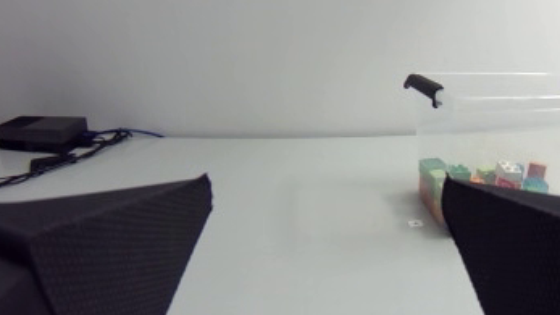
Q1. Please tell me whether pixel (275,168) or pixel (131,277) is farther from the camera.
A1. As for pixel (275,168) and pixel (131,277), the farther away is pixel (275,168).

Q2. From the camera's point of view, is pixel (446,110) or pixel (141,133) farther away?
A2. Of the pair pixel (141,133) and pixel (446,110), the one farther out is pixel (141,133).

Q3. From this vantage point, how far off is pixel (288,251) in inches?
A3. The depth of pixel (288,251) is 16.4 inches.

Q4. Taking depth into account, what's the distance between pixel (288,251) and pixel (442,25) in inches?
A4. Measured in 3D, the distance from pixel (288,251) to pixel (442,25) is 23.7 inches.

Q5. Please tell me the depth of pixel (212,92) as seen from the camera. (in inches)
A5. Pixel (212,92) is at a depth of 31.4 inches.

